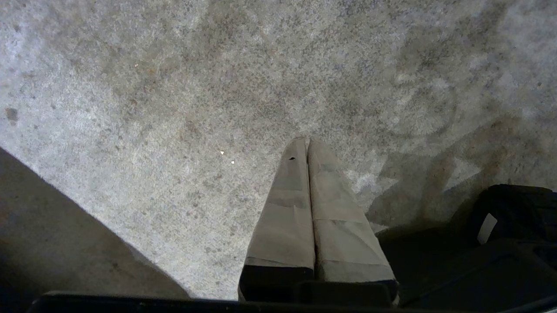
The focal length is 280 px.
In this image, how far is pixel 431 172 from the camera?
449mm

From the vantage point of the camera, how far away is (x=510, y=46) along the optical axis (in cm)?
37.3

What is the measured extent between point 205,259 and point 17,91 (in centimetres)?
41.0

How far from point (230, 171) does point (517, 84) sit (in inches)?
17.13

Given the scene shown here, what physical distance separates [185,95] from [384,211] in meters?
0.375

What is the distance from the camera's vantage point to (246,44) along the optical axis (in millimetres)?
396

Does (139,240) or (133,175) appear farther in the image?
(139,240)

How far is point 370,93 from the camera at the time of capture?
1.343 feet

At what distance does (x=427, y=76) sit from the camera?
0.395 m

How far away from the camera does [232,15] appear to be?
383 mm

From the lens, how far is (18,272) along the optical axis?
0.573 meters

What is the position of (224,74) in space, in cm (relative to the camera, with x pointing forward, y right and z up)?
(41.2, -7.9, 11.8)

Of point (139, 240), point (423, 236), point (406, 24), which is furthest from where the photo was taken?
point (139, 240)

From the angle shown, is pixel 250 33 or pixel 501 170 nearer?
pixel 250 33

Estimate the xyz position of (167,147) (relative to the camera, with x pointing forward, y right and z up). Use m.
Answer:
(0.459, -0.179, 0.015)

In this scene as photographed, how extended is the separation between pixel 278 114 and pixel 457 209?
0.341m

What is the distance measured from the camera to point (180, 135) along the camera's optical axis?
450mm

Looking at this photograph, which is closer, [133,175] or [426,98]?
[426,98]

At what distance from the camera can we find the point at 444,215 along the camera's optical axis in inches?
18.82

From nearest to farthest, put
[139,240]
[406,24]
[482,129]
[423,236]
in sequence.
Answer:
[406,24]
[482,129]
[423,236]
[139,240]

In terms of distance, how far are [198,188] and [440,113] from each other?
0.398m

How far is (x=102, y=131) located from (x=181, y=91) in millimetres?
152

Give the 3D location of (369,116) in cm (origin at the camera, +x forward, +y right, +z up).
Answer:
(42.2, 13.6, 5.9)
